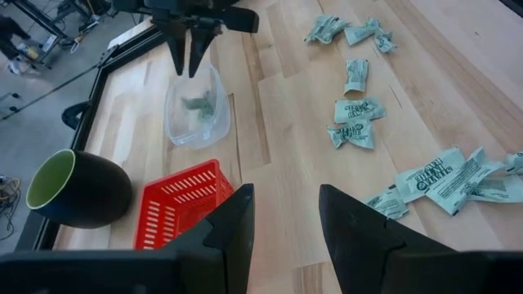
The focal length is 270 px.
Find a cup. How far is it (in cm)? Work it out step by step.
Position in the image: (78, 191)
Edges: (69, 225), (92, 155)
Apparent span = sqrt((92 - 69)**2 + (225 - 155)**2) = 74 px
Actual span ~ 9.7 cm
Distance = focal length * actual span / apparent span = 270 * 9.7 / 74 = 35.4 cm
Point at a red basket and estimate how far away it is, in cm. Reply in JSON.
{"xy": [181, 198], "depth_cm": 34.7}
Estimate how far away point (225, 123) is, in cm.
39.4
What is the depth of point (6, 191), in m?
2.36
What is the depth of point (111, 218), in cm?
37.8
